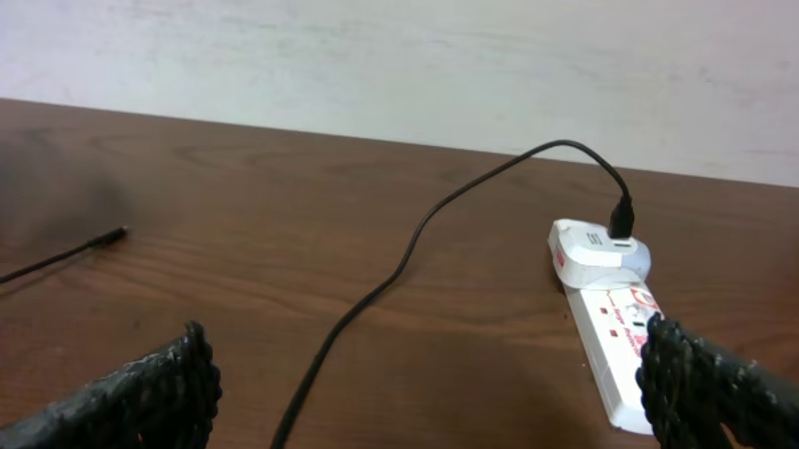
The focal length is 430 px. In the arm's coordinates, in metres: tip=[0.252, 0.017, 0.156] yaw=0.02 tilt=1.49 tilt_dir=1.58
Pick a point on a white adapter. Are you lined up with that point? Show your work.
White adapter: pixel (601, 263)
Where the gripper would land if lowered straight down: below the image
Gap right in the image ≈ 0.142 m
Gap up in the image ≈ 0.199 m
Image right, in the arm's axes = (cos(yaw), sin(yaw)) = (cos(0.02), sin(0.02)) = (1.000, 0.020)
Image up, in the arm's axes = (-sin(yaw), cos(yaw)) = (-0.020, 1.000)
Move = gap right × image right + gap up × image up = 0.142 × (1.000, 0.020) + 0.199 × (-0.020, 1.000) = (0.138, 0.202) m
Goal = tip + move = (0.252, 0.017) + (0.138, 0.202) = (0.390, 0.219) m
Distance to move = √(0.138² + 0.202²) = 0.245 m
Lined up (within 0.02 m)? 0.245 ≥ 0.02, so no
